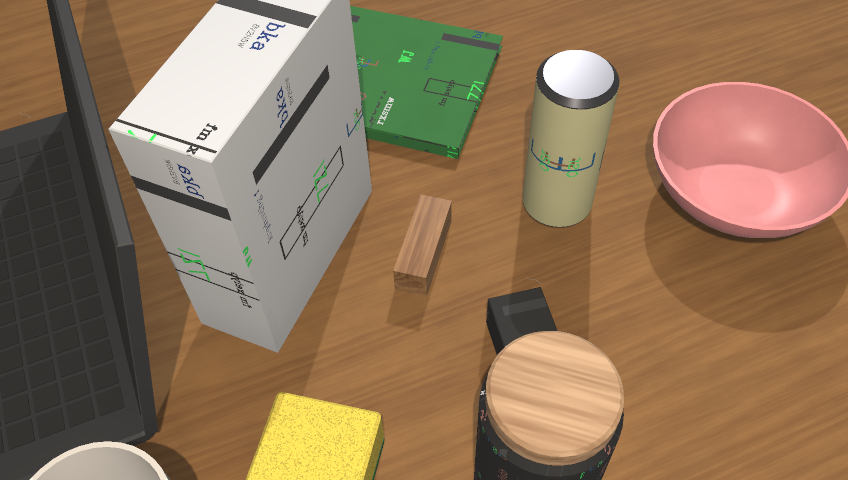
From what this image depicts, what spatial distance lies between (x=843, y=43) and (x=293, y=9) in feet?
1.70

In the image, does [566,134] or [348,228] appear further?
[348,228]

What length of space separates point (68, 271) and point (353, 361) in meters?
0.22

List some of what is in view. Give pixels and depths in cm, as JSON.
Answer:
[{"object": "block", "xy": [422, 245], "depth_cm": 60.1}, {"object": "jar", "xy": [548, 411], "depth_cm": 39.9}]

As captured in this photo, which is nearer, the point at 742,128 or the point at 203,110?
the point at 203,110

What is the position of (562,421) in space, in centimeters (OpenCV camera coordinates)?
(6.5, 8.5, 39.6)

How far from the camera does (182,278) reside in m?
0.55

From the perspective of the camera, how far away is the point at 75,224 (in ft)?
2.08

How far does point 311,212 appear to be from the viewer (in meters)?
0.56

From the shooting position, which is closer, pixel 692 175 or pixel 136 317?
pixel 136 317

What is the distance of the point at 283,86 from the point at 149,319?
227 millimetres

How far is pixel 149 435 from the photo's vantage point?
54.2 cm

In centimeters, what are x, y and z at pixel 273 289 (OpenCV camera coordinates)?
(-9.6, 3.1, 53.9)

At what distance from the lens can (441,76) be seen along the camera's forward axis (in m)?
0.71

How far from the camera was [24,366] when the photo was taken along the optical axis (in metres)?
0.57

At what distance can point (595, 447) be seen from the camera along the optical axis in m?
0.39

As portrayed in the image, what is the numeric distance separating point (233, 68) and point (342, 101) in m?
0.11

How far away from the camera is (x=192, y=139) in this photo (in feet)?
1.40
